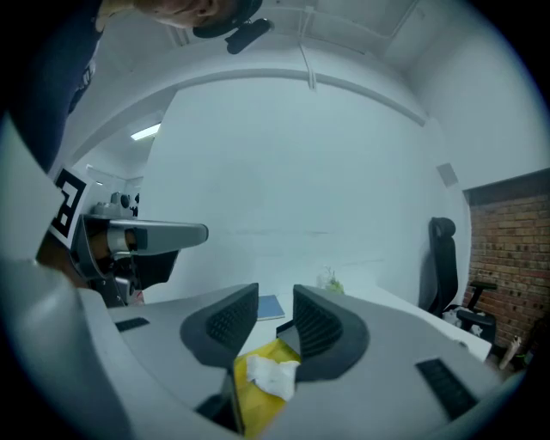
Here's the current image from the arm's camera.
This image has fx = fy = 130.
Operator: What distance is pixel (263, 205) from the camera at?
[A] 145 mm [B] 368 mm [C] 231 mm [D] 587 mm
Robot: D
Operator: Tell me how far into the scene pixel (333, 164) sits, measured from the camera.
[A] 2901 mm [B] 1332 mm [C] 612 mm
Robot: C
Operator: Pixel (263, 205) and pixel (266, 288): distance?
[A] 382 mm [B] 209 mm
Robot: A
